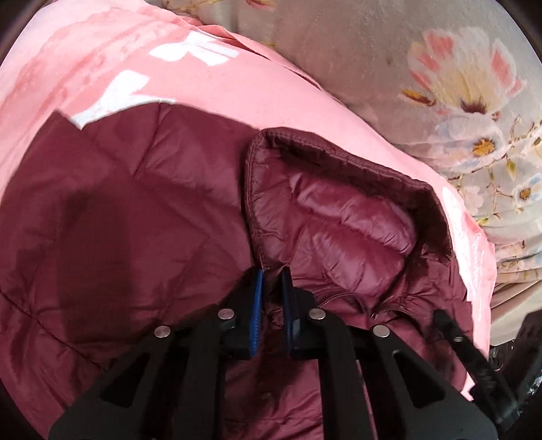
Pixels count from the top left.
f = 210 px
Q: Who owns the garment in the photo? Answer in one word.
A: Unknown
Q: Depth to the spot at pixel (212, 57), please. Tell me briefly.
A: 186 millimetres or so.
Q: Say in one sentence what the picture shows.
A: A dark gripper is at a maroon, puffy garment lying on pink floral fabric.
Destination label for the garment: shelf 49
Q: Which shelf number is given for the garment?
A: The garment should go to shelf 49.
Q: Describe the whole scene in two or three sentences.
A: A shiny maroon garment that looks like a padded jacket is spread out on pink fabric with a floral pattern. Dark gripper parts with metal bolts reach in from the bottom edge. More patterned fabric with flowers is bunched up in the upper right.
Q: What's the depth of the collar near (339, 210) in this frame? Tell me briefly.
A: 168 millimetres from the camera.
